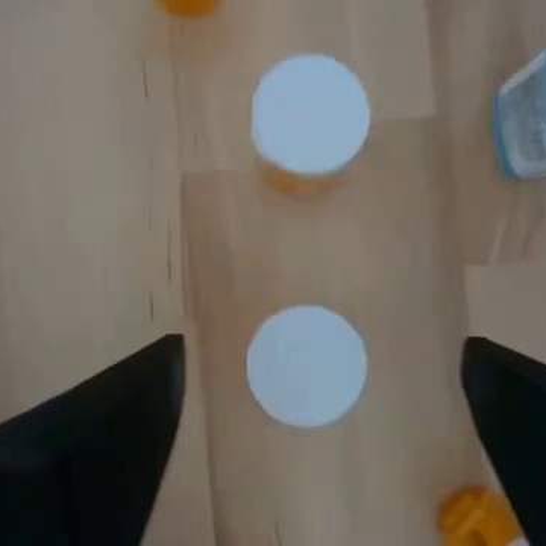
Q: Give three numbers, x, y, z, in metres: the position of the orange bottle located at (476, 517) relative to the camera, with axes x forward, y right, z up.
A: (0.233, 0.089, -0.115)
